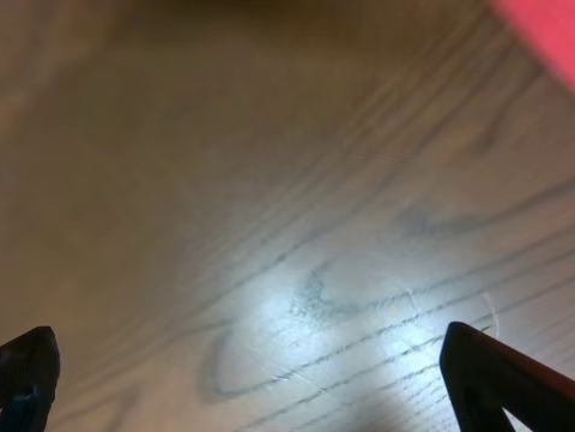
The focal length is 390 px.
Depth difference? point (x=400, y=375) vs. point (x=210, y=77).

0.038 meters.

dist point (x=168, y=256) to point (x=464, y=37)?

0.199 meters.

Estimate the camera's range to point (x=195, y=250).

0.234 meters.

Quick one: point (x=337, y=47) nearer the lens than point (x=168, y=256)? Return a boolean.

True

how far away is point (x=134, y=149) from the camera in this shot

0.221 meters.

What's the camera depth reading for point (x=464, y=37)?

0.199 meters.

